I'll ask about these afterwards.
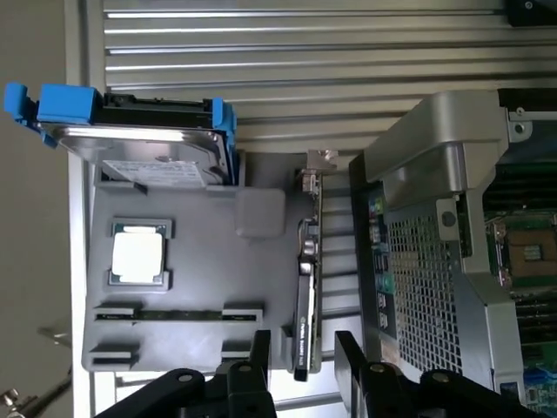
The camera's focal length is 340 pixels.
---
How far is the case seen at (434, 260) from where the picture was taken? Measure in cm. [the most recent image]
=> 22.2 centimeters
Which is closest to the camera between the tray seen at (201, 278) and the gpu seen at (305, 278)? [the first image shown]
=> The gpu
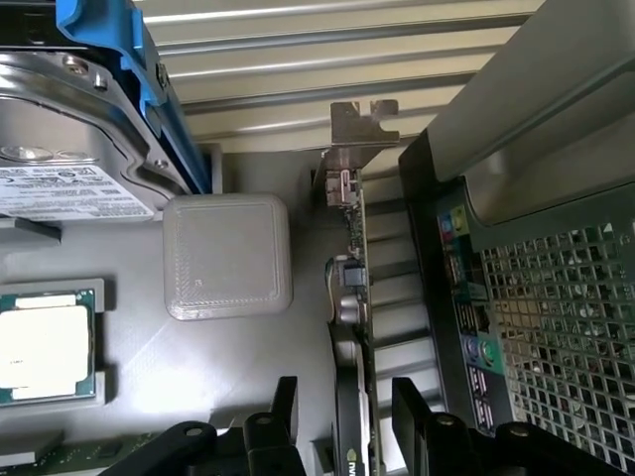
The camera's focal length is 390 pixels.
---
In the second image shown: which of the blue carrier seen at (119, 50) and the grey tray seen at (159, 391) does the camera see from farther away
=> The grey tray
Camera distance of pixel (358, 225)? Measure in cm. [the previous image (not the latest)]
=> 33.3 centimeters
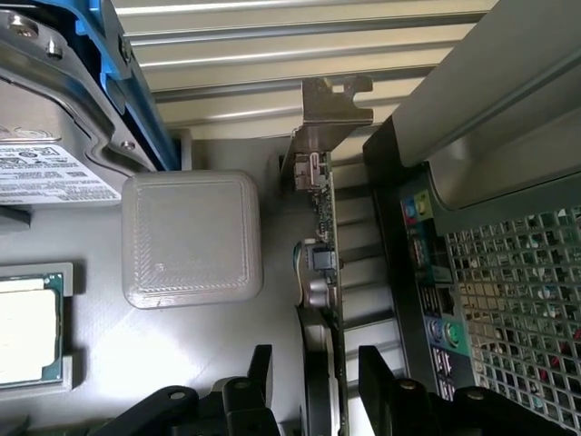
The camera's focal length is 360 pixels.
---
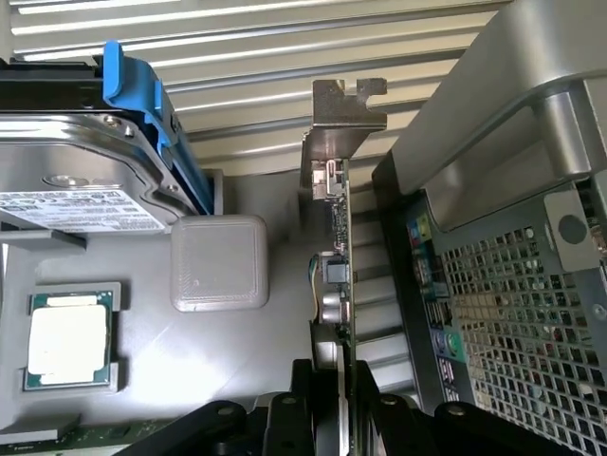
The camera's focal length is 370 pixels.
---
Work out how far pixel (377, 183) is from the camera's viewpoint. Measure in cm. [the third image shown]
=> 21.6 centimeters
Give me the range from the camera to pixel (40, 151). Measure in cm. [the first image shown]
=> 118.0 centimeters
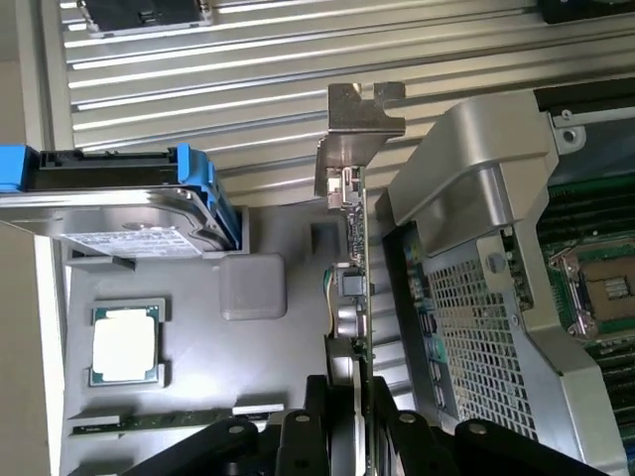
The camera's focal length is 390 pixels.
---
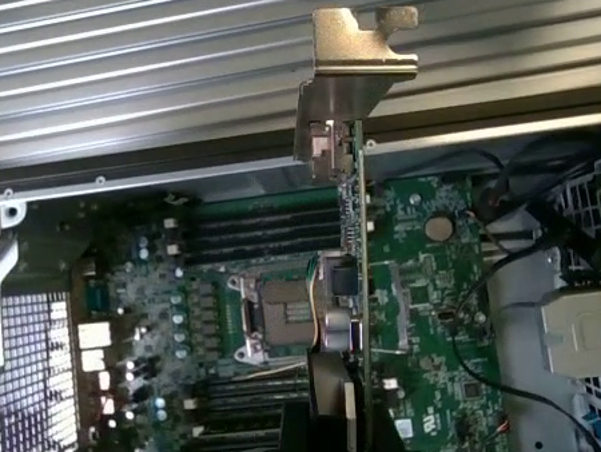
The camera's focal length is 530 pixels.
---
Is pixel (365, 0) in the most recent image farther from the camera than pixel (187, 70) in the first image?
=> Yep
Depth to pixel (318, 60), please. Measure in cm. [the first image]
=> 36.7 centimeters
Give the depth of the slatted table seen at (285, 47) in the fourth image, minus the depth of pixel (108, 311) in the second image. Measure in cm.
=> 8.0 centimeters
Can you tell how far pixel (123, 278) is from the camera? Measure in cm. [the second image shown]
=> 21.5 centimeters
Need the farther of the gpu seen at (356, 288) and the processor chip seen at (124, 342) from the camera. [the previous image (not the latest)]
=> The processor chip
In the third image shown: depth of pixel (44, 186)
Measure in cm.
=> 15.1 centimeters
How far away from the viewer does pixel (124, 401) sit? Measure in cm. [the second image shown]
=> 20.5 centimeters
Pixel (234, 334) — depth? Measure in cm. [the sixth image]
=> 40.4 centimeters
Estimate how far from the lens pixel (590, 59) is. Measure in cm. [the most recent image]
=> 42.4 centimeters
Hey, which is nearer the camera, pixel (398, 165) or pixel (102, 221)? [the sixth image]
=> Pixel (398, 165)
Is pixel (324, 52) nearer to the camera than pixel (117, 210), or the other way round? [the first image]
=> Pixel (117, 210)
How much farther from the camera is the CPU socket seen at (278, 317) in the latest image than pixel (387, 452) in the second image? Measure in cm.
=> 17.4 centimeters
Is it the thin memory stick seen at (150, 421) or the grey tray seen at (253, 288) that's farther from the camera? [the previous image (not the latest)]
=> The thin memory stick
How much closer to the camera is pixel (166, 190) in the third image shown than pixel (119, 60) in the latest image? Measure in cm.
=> 37.9 centimeters
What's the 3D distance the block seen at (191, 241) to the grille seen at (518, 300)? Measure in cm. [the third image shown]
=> 12.9 centimeters
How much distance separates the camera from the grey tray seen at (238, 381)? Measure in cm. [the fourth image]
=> 23.5 centimeters
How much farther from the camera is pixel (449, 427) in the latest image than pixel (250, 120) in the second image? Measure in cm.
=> 14.2 centimeters
